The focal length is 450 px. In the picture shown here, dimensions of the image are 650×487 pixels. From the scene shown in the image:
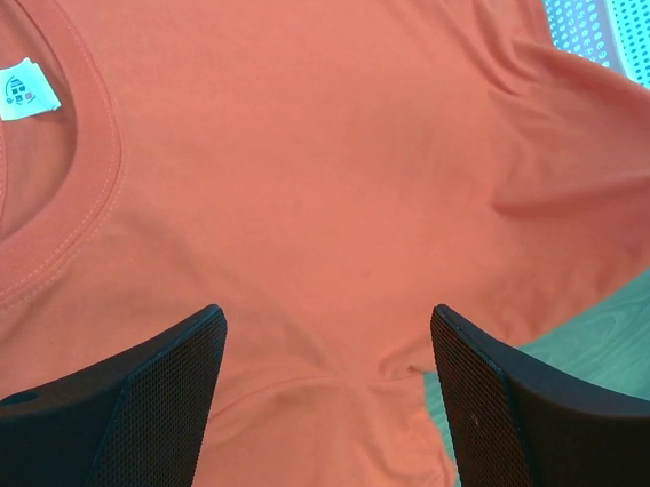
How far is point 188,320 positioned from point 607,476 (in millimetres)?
106

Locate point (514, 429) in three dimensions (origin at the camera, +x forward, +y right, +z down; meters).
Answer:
(0.077, 0.034, 0.033)

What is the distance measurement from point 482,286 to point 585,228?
0.420 feet

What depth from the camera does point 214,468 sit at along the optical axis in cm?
22.8

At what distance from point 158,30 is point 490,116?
0.319m

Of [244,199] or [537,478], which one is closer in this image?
[537,478]

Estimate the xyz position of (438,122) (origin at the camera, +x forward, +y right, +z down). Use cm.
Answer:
(39.9, 10.2, -10.7)

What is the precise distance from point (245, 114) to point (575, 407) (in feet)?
0.872

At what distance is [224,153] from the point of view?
27.6 centimetres

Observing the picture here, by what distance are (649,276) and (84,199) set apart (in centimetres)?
66.5

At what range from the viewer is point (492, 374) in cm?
8.8

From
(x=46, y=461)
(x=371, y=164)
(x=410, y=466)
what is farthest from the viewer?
(x=371, y=164)

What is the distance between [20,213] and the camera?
0.212 m

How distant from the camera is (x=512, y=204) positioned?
0.425 metres

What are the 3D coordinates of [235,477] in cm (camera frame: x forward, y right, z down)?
(23.2, -4.7, 12.4)

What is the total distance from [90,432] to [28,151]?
7.62 inches

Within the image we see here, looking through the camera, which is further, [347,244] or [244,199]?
[347,244]

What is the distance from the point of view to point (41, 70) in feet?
0.754

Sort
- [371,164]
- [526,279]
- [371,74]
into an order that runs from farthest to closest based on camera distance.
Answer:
[526,279] → [371,74] → [371,164]

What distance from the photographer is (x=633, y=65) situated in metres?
0.651

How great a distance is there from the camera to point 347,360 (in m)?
0.287

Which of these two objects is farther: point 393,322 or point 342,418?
point 393,322

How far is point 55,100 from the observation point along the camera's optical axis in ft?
0.739
